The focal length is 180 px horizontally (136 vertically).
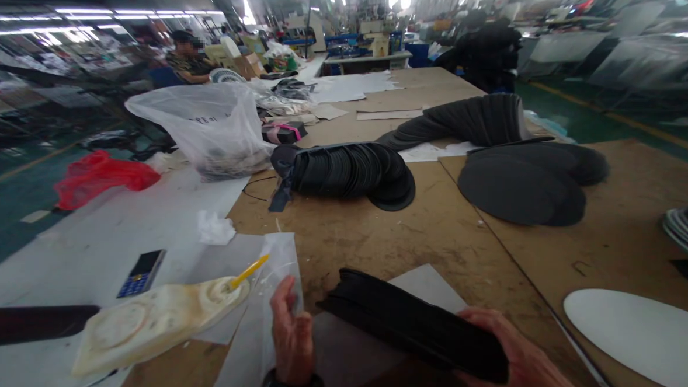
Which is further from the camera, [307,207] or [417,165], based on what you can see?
[417,165]

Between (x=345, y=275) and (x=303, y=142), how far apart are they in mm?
753

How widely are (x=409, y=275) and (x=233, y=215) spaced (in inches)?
21.40

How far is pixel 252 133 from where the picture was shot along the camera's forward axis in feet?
1.98

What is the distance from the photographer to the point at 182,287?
370 millimetres

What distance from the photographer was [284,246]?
1.552 ft

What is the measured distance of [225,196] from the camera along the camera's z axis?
67.8 cm

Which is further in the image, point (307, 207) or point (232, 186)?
point (232, 186)

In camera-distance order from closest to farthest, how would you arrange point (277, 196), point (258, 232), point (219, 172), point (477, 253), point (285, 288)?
point (285, 288) → point (477, 253) → point (258, 232) → point (277, 196) → point (219, 172)

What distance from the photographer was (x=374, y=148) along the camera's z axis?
1.807 ft

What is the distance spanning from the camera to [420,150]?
707mm

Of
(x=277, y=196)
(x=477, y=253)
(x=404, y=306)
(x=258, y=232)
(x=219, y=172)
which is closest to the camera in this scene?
(x=404, y=306)

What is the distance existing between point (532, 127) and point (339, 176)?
0.94m

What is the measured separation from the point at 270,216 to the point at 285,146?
308mm

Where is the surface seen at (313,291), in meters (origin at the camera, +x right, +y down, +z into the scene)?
(-0.064, 0.276, 0.405)

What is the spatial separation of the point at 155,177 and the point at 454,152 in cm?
120.2

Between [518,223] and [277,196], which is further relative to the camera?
[277,196]

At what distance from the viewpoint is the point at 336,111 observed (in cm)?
105.5

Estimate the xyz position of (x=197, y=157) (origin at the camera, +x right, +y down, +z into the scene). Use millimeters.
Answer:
(-481, -160, 625)

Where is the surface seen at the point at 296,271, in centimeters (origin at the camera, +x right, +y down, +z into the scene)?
(-10.7, 23.6, 43.6)

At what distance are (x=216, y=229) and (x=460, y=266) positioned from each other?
59.1 cm

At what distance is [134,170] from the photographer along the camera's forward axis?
0.75 meters

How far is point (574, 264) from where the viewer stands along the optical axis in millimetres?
365
